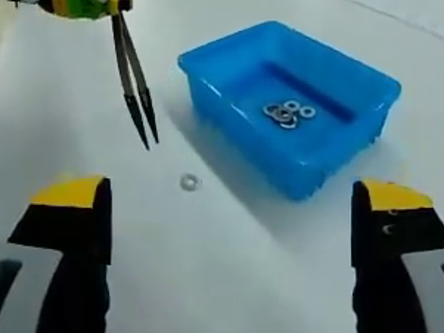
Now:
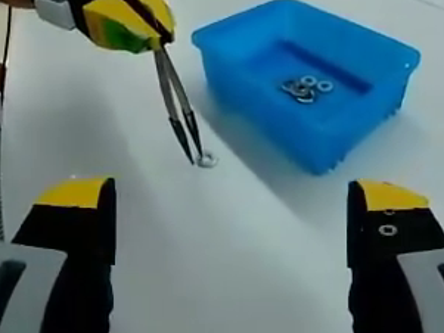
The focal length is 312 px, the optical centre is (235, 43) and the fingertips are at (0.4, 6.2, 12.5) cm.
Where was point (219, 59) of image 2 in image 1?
[204, 82]
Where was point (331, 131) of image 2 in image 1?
[311, 158]
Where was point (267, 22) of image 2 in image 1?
[253, 46]
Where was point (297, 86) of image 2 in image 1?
[280, 111]
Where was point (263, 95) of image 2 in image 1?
[246, 119]
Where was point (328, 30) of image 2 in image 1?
[313, 56]
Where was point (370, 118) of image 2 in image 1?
[350, 147]
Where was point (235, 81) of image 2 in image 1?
[219, 105]
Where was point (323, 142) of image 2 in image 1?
[303, 168]
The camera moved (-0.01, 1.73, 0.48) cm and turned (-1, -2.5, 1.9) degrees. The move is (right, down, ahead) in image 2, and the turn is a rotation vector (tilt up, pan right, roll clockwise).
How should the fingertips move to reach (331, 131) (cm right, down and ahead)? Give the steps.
Match in image 1: (311, 158)
Lens distortion: too large to triangulate
Estimated depth ≈ 16.5 cm
Right of the camera ≈ 5.4 cm
Down from the camera ≈ 5.0 cm
From the fingertips = (right, down, depth) − fingertips = (5.4, 5.0, 16.5) − (0.4, 6.2, 12.5) = (5.0, -1.2, 4.0) cm
If I closed now, would that point be between the fingertips? no
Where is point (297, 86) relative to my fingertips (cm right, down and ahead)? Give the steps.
Match in image 1: (280, 111)
Lens distortion: too large to triangulate
Estimated depth ≈ 27.4 cm
Right of the camera = (x − centre x) × depth ÷ focal length = (297 − 235) × 27.4 ÷ 312 = 5.4 cm
Down from the camera = (y − centre y) × depth ÷ focal length = (86 − 43) × 27.4 ÷ 312 = 3.8 cm
From the fingertips = (right, down, depth) − fingertips = (5.4, 3.8, 27.4) − (0.4, 6.2, 12.5) = (5.0, -2.4, 14.9) cm
If I closed now, would that point be between the fingertips? no
